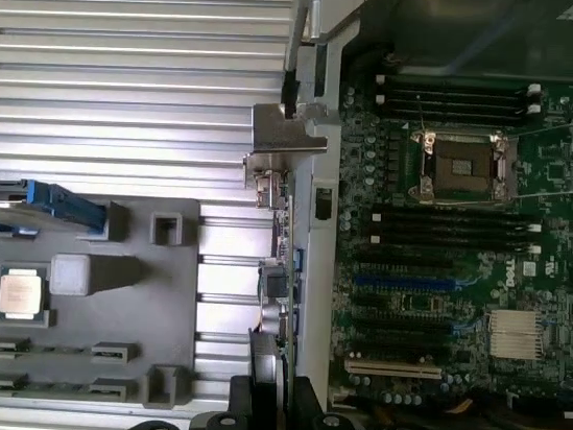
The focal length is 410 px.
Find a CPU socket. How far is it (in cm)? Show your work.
Position in the image: (467, 166)
Edge pixels: (420, 166), (512, 166)
Size in the image = 512 − 420 = 92 px
Physical size ≈ 8.8 cm
Distance from the camera = focal length × physical size / size in the image = 410 × 8.8 / 92 = 39.2 cm
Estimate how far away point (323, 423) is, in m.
0.097
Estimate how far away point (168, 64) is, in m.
0.445
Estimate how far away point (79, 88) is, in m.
0.447
